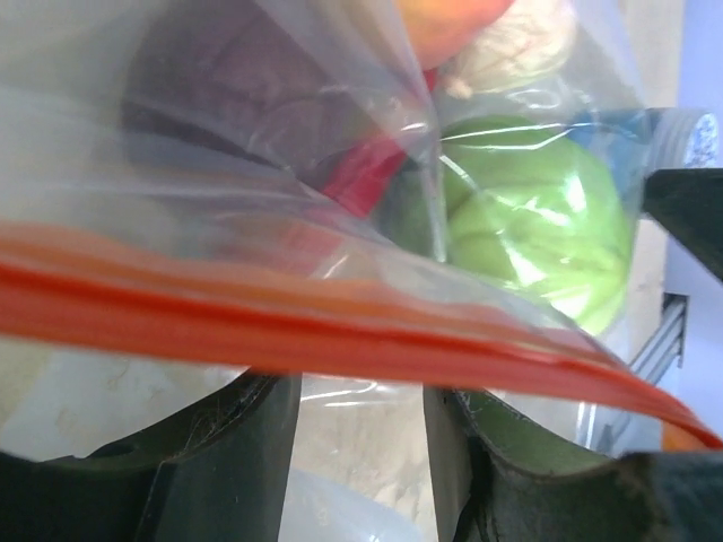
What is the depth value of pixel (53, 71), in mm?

About 125 millimetres.

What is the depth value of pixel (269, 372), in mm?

About 116 millimetres.

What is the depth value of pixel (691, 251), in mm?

About 175 millimetres.

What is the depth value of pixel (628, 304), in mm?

About 428 millimetres.

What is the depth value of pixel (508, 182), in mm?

About 173 millimetres.

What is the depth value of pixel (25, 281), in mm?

About 119 millimetres.

